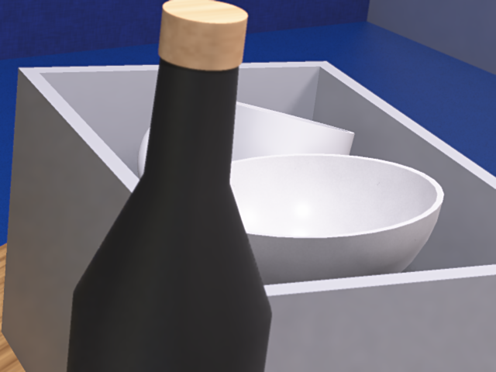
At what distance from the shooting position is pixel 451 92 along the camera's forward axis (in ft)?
12.320

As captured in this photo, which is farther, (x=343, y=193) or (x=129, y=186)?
(x=343, y=193)

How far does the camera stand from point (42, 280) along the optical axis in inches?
33.59

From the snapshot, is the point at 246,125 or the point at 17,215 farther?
the point at 17,215

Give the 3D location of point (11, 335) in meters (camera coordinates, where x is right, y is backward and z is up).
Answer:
(-0.142, -0.915, -0.090)

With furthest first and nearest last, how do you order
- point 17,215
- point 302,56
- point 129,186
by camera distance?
point 302,56 → point 17,215 → point 129,186

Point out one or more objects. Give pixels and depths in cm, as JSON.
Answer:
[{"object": "bowl", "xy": [332, 209], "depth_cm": 82.0}]

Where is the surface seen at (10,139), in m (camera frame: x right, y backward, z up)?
(-0.482, -3.095, 0.094)

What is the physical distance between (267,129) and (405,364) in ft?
0.633

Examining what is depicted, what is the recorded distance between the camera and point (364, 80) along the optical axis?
3.766 metres

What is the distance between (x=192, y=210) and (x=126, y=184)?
0.186m

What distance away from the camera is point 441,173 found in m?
0.826

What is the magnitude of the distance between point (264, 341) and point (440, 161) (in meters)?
0.284

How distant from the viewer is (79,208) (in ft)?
2.588

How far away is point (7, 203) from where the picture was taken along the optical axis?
9.158ft

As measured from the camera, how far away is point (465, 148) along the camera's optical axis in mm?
3378

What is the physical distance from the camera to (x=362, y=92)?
0.906 m

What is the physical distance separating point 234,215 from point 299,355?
0.115 metres
